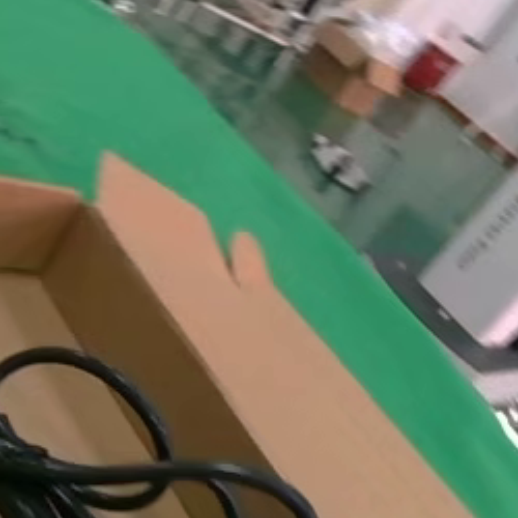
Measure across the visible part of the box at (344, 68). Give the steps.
Actual span ≈ 61.1 cm
Edges: (315, 43), (382, 101)
Span in the image = √((382 - 315)² + (101 - 43)²) = 89 px
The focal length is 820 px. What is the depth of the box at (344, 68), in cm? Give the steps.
Depth = focal length · actual span / span in the image = 820 · 61.1 / 89 = 562.9 cm
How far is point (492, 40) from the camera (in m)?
6.97
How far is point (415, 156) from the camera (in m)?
5.44
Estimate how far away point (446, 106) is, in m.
7.04
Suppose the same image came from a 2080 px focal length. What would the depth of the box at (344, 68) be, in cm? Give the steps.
Depth = focal length · actual span / span in the image = 2080 · 61.1 / 89 = 1428.0 cm
